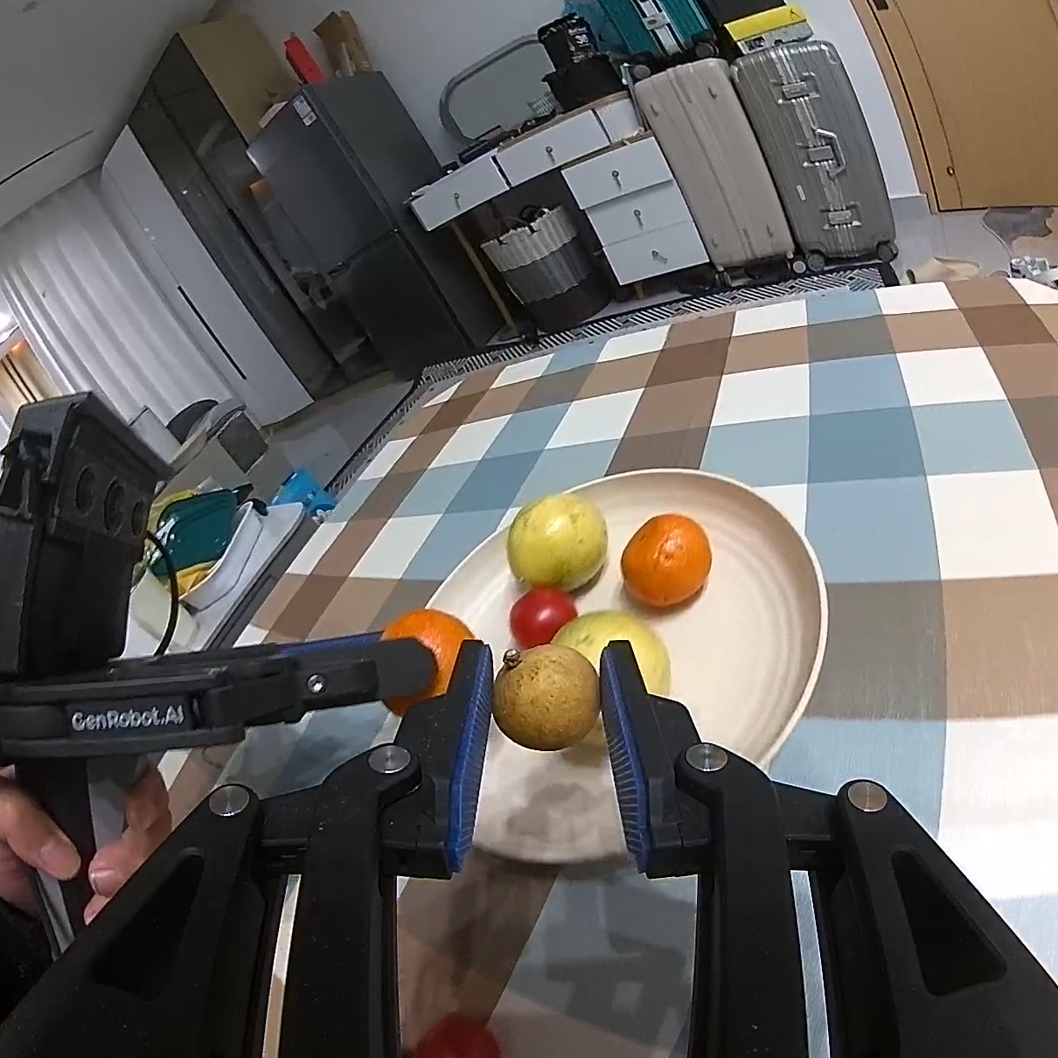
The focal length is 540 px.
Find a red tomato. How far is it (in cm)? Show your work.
Location: (535, 617)
Edge pixels: (515, 638), (563, 592)
Size in pixels = √((563 − 515)² + (638 − 592)²) = 66 px
True size ≈ 3.3 cm
Distance = focal length × true size ÷ size in pixels = 540 × 3.3 ÷ 66 = 27.0 cm
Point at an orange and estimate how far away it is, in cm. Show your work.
Location: (666, 562)
Edge pixels: (655, 515), (677, 604)
Size in pixels = √((677 − 655)² + (604 − 515)²) = 92 px
True size ≈ 4.3 cm
Distance = focal length × true size ÷ size in pixels = 540 × 4.3 ÷ 92 = 25.2 cm
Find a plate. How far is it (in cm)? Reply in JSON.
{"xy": [744, 645], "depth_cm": 22.4}
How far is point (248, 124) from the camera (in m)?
1.868
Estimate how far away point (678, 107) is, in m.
1.334
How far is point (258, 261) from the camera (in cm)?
261.2
